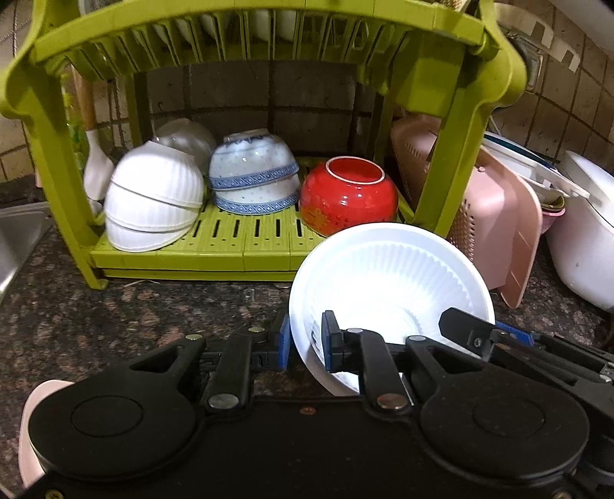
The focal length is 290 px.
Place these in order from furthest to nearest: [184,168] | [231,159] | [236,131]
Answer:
[236,131] → [231,159] → [184,168]

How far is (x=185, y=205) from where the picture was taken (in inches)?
11.21

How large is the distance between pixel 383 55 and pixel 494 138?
1.134ft

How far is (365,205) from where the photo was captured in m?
0.295

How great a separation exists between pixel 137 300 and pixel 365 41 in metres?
0.370

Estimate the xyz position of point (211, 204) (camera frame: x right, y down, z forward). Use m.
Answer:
(-0.127, -0.058, 0.354)

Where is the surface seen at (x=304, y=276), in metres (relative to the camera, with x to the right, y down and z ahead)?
(-0.003, 0.015, 0.167)

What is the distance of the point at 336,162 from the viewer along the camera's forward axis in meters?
0.325

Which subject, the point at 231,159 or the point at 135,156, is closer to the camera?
the point at 135,156

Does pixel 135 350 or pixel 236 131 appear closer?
pixel 135 350

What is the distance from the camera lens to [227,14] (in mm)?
176

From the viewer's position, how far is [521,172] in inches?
12.96

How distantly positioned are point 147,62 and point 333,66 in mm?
311

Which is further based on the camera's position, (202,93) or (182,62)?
(202,93)

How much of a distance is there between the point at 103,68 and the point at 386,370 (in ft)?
1.165

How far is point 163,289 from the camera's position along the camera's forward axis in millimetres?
308

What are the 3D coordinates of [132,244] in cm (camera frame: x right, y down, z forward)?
(-19.1, -0.6, 26.6)

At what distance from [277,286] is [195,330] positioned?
0.354 ft

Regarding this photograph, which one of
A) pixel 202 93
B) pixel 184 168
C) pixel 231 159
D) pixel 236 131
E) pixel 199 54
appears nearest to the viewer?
pixel 199 54

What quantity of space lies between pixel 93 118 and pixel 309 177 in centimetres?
30.6

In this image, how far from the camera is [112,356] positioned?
231mm

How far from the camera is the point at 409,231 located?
0.189 m

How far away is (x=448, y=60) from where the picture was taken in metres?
0.184
